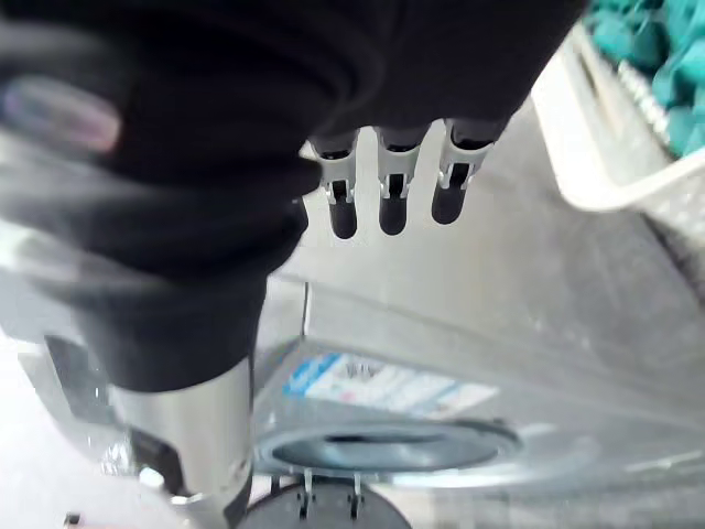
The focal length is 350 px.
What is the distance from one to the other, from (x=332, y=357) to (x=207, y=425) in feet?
0.37

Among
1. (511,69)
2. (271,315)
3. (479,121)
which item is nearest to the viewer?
(511,69)

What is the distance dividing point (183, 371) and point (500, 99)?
9.2 centimetres

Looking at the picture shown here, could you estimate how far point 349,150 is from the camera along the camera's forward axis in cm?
14.2

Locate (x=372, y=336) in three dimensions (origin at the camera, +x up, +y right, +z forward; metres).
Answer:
(-0.031, 0.020, 0.192)

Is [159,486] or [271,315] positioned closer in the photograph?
[159,486]

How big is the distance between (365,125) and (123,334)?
0.07 metres

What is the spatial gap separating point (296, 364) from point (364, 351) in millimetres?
38

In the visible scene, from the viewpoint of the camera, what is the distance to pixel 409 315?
20.7 cm

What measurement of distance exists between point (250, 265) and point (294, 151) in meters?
0.02

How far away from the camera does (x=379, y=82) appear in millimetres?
66

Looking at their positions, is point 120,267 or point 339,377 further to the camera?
point 339,377

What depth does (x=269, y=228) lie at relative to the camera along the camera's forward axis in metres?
0.06

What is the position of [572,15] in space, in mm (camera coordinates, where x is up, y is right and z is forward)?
(49, 44, 64)

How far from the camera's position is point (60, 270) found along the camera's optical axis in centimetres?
5.4

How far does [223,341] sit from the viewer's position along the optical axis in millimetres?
71

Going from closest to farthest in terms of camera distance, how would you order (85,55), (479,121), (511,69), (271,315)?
(85,55) → (511,69) → (479,121) → (271,315)

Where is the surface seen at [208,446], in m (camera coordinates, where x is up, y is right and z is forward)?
(-0.040, -0.031, 0.085)

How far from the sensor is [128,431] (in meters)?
0.08

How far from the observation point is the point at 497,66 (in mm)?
71

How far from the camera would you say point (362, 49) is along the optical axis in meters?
0.06

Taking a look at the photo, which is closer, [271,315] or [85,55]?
[85,55]
